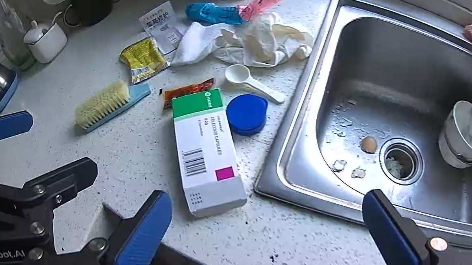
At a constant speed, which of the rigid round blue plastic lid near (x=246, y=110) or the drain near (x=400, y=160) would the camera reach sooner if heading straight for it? the rigid round blue plastic lid
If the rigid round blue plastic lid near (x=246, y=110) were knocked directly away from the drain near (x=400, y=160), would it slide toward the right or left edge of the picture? left
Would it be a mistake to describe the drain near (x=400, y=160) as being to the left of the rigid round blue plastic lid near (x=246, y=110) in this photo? yes
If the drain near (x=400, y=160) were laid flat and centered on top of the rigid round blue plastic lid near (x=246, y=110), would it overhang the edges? yes
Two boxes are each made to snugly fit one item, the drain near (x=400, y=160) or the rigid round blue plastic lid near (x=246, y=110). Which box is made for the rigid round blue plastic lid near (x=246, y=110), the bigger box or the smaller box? the smaller box
